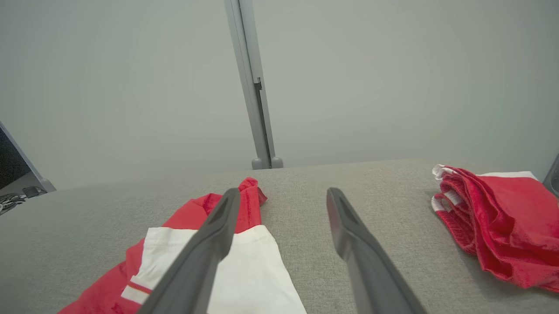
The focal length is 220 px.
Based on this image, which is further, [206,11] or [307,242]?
[206,11]

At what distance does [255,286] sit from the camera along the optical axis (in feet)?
0.665

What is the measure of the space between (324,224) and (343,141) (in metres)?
0.502

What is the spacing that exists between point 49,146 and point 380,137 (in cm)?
126.4

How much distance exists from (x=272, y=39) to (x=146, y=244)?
0.592 meters

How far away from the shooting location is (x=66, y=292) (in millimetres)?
237

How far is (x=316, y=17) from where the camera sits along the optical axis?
1.791ft

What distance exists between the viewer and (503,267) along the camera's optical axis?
0.561ft

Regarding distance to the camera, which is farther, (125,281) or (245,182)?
(245,182)

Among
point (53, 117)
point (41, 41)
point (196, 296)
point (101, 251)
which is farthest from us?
point (53, 117)

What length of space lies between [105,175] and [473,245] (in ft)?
3.771

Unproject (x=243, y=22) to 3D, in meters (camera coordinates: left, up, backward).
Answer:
(0.096, 0.413, -0.576)

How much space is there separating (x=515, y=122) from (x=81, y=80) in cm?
138.6

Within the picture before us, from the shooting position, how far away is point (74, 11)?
0.579 metres

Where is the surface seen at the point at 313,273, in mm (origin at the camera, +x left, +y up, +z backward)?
(-36, -101, -220)

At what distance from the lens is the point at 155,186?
0.442m

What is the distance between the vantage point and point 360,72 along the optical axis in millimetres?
604

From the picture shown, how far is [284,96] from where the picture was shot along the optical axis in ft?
2.171

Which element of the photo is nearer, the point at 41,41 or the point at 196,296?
the point at 196,296

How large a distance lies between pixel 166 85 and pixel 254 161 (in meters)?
0.373

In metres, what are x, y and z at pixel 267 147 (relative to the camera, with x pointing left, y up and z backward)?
(0.043, 0.099, -0.786)

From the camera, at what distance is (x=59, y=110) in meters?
0.749

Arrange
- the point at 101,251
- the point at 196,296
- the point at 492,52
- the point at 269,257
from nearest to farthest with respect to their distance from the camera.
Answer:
the point at 196,296 < the point at 269,257 < the point at 101,251 < the point at 492,52
